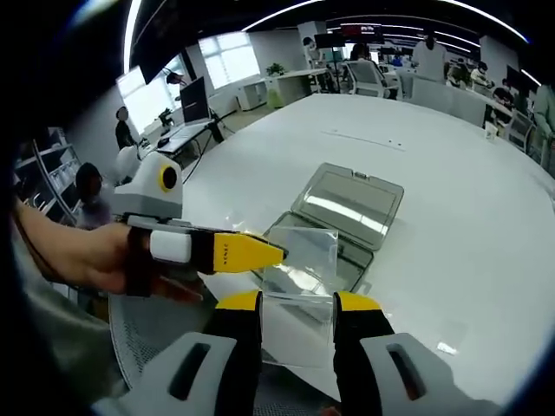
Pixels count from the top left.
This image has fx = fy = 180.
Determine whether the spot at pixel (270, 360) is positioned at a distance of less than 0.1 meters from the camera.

no

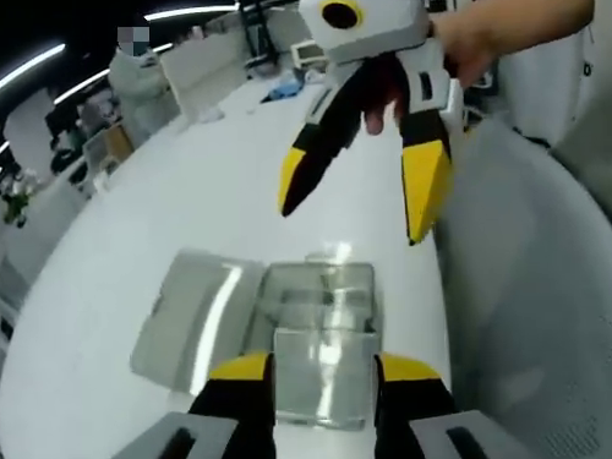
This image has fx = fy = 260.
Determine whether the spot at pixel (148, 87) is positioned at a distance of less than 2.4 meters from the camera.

yes

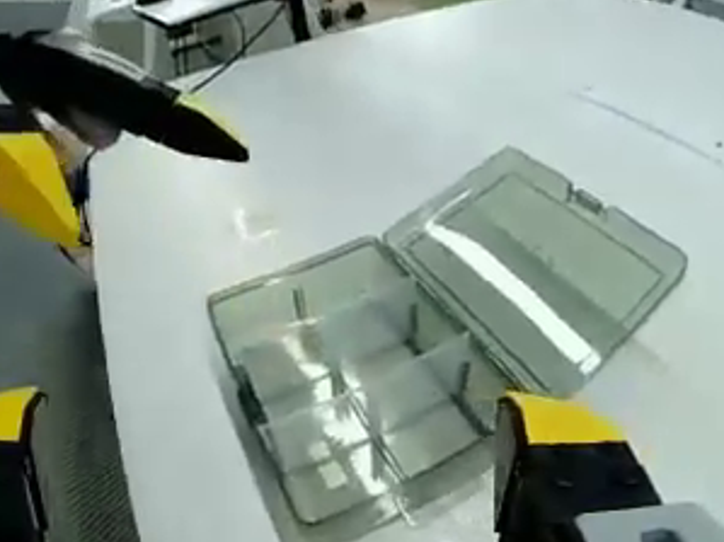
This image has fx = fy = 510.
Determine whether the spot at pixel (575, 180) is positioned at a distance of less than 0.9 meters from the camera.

yes

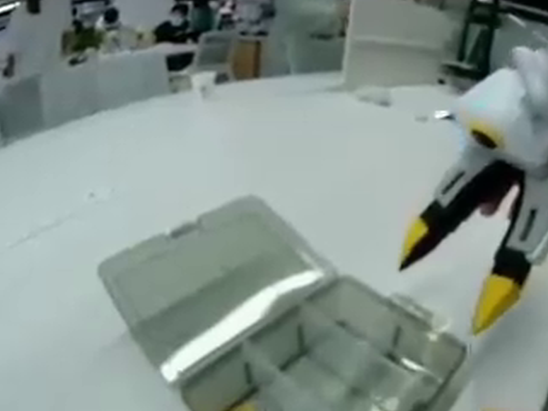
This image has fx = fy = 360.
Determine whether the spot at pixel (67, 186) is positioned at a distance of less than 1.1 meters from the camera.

yes

